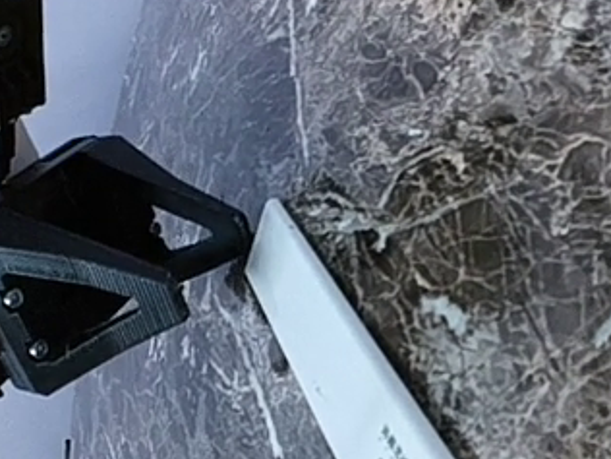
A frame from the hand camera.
Relative to the camera, the spot at (207, 109) sits at a depth of 32.4 cm.
The real-world distance between the spot at (310, 26) and the spot at (608, 153) is approximately 14.4 cm.
The real-world distance between the spot at (207, 109) and the spot at (84, 188) is approximately 9.1 cm.
The spot at (84, 188) sits 25.2 cm from the camera.
